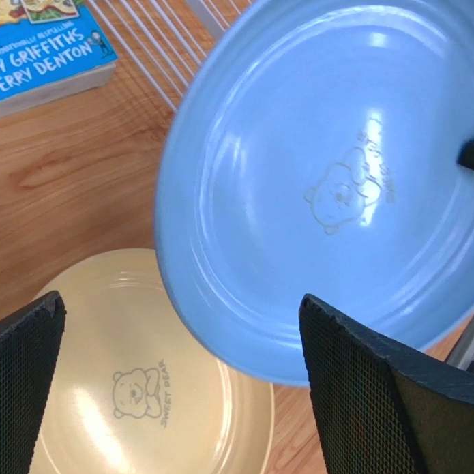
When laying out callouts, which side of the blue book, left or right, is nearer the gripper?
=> right
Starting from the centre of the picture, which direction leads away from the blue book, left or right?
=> right
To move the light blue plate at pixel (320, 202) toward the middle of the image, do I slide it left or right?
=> left
